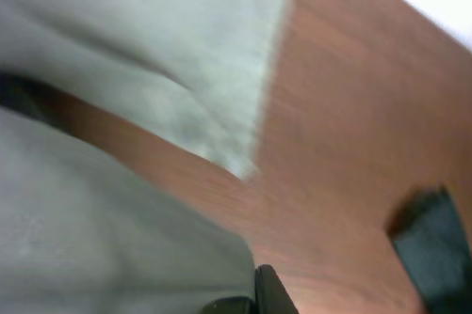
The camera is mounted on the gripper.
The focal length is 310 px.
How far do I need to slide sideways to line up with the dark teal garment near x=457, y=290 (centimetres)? Right: 25.5 centimetres.
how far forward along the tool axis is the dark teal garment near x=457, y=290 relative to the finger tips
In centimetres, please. 21.1 centimetres.
